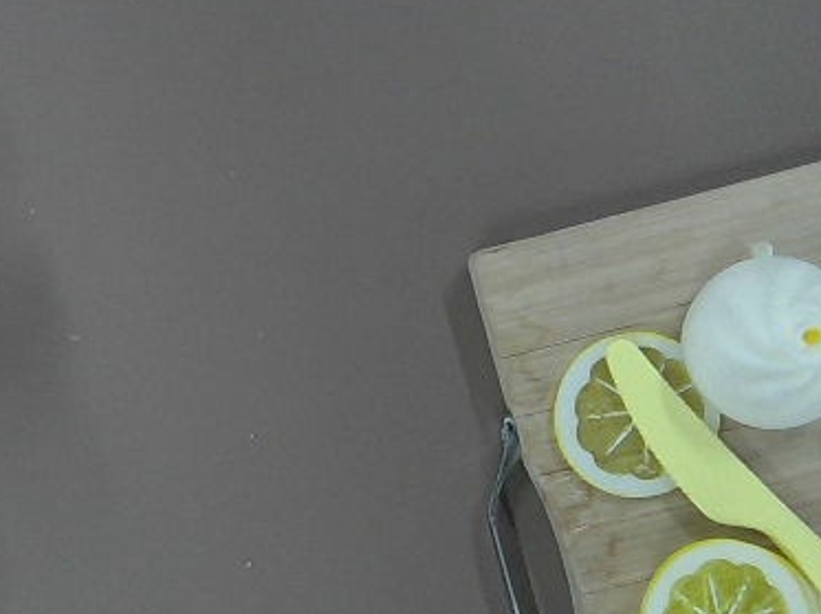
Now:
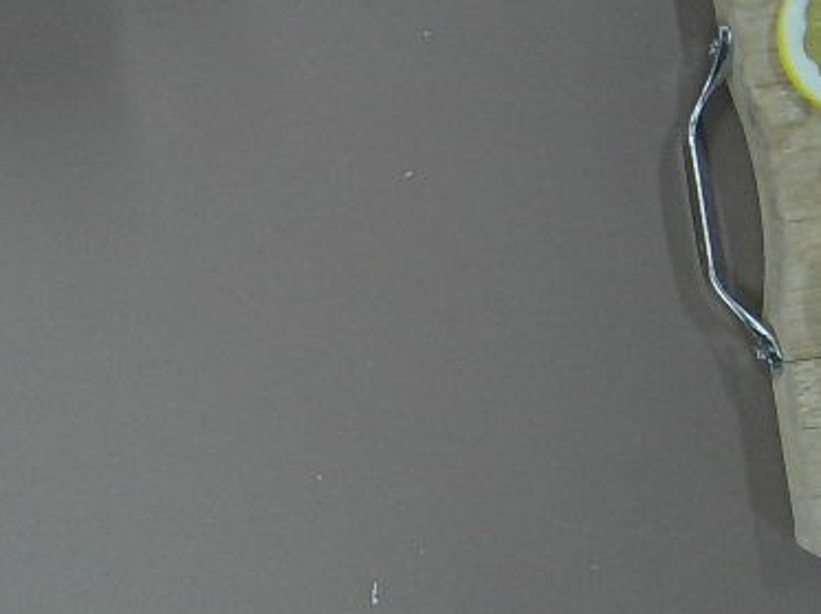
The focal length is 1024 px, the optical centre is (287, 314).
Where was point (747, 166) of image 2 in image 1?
[549, 532]
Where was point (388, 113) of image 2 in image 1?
[225, 511]
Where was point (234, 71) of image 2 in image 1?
[83, 485]
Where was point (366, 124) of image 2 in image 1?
[206, 523]
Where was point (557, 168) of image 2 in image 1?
[381, 548]
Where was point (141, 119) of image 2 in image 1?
[3, 536]
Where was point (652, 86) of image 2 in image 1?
[457, 467]
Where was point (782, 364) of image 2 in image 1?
out of view
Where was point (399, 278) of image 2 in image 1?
out of view
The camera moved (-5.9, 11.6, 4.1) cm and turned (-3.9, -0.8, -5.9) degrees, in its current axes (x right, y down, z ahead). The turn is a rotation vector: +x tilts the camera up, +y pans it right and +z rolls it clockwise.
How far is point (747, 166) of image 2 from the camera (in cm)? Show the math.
In image 1: (549, 532)
Lens distortion: small
Corrected for the turn = (549, 532) rotated by (3.9, 0.8, 5.9) degrees = (541, 487)
Parallax in y = 487 - 166 = 321 px
Pixels from centre = 487 - 314 = 173 px
Depth = (focal length * move down - pixels from centre * move ahead) / parallax = (1024 * 11.6 - 173 * 4.1) / 321 = (11878.4 - 709.3) / 321 = 11169.1 / 321 = 34.8 cm
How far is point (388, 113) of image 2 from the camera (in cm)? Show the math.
In image 1: (225, 511)
Lens distortion: small
Corrected for the turn = (225, 511) rotated by (3.9, 0.8, 5.9) degrees = (224, 433)
Parallax in y = 433 - 113 = 320 px
Pixels from centre = 433 - 314 = 119 px
Depth = (focal length * move down - pixels from centre * move ahead) / parallax = (1024 * 11.6 - 119 * 4.1) / 320 = (11878.4 - 487.9) / 320 = 11390.5 / 320 = 35.6 cm
